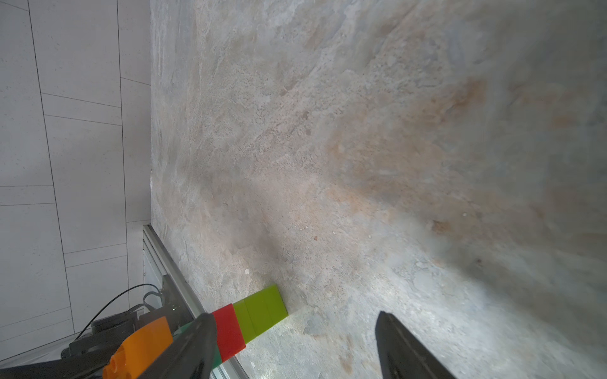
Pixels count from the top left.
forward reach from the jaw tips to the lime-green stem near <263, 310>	7 cm
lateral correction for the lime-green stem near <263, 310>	Left
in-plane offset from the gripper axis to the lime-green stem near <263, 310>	Left: 3 cm and down: 9 cm
